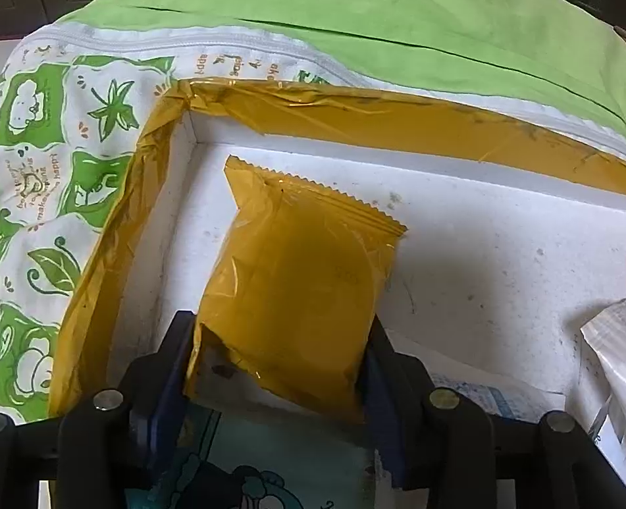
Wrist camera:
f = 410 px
For this image, is pixel (353, 269) less than 30cm away from the camera?
(A) Yes
(B) No
A
Depth estimate for pixel (64, 348), please.
(A) 17cm
(B) 9cm
(C) 33cm
(D) 64cm
B
What's the camera's distance to pixel (253, 489)?
(A) 10cm
(B) 5cm
(C) 19cm
A
What's the z-distance of pixel (143, 360) from the camera?
(A) 17cm
(B) 9cm
B
How far into the scene is pixel (169, 366), counting from the camera?
(A) 9cm
(B) 16cm
A
Let me know the depth of pixel (494, 320).
(A) 15cm
(B) 10cm
A
Could you estimate how far pixel (227, 410) is from the camera?
(A) 6cm
(B) 11cm
(C) 3cm
B
